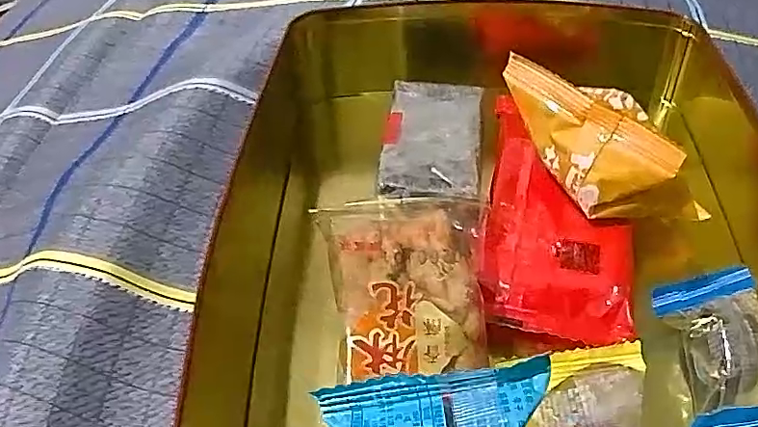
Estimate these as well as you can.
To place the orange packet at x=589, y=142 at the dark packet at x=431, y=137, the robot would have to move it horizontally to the left in the image.
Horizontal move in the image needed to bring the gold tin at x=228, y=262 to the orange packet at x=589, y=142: right.
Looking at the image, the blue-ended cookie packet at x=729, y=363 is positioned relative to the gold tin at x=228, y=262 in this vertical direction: down.
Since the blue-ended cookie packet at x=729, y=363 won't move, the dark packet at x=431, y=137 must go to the right in the image to meet it.
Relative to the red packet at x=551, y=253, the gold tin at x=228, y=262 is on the left in the image.
